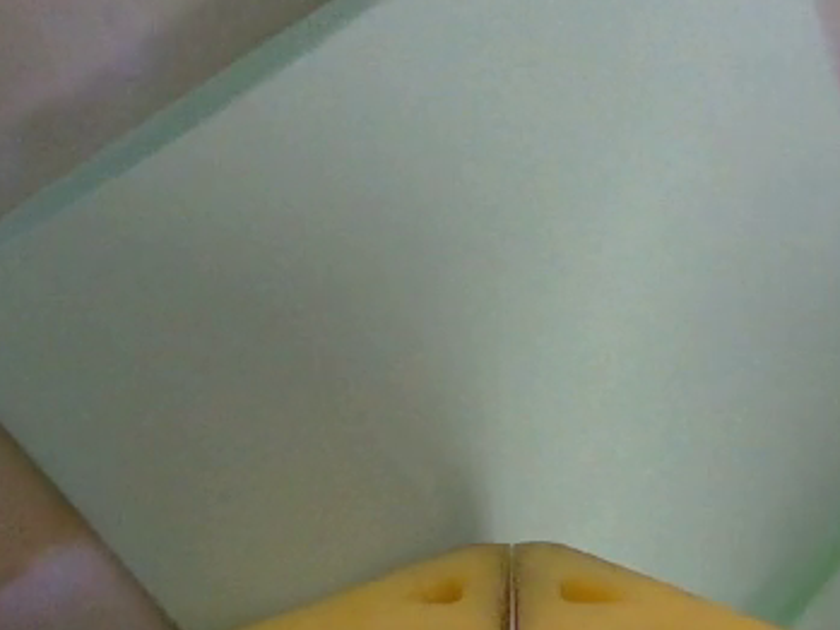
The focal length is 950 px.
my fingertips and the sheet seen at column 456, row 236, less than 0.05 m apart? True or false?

true

